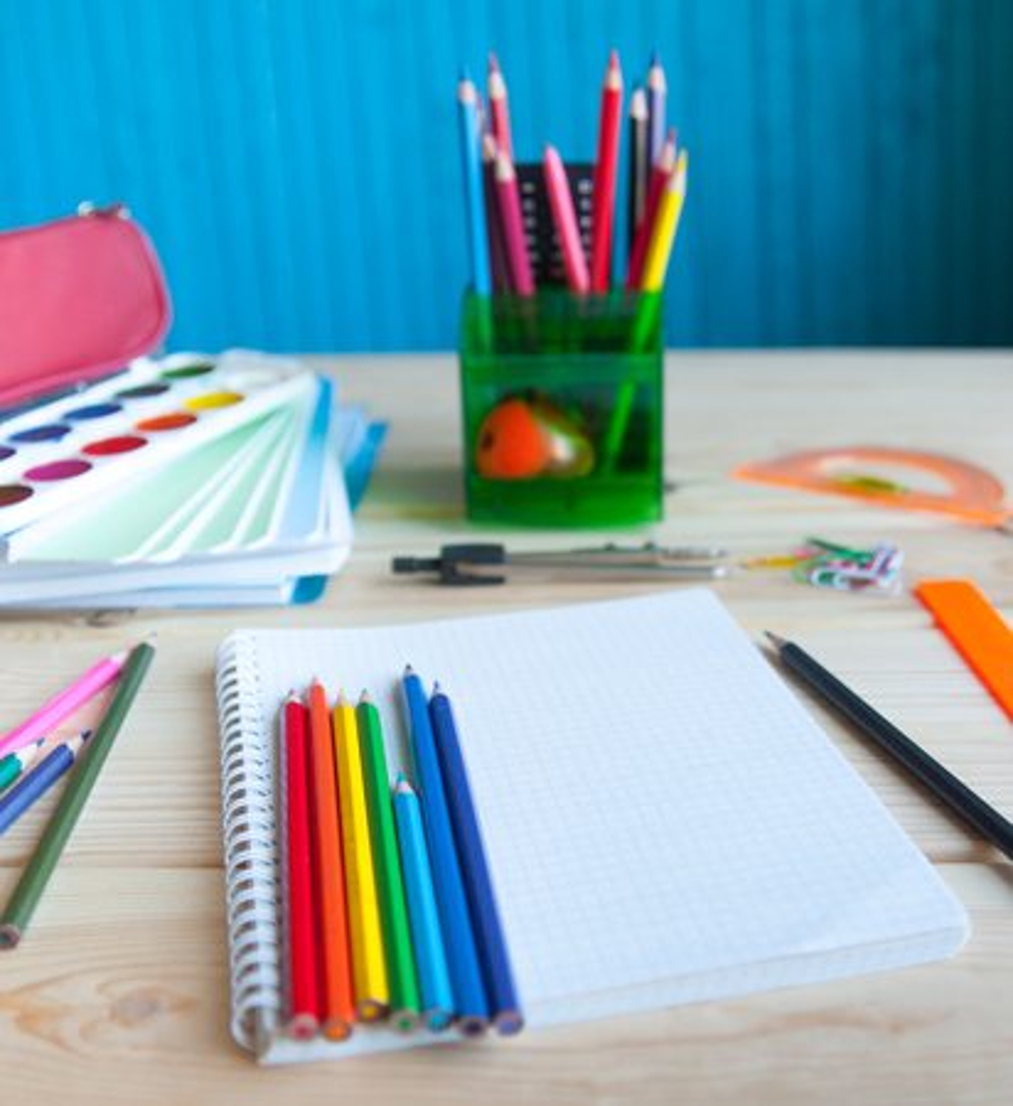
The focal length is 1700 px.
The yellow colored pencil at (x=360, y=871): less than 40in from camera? yep
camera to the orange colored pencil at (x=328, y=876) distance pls 16.0in
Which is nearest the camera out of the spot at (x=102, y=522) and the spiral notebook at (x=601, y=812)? the spiral notebook at (x=601, y=812)
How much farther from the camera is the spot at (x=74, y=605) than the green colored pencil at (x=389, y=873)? 7.8in
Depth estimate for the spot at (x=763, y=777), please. 18.0in
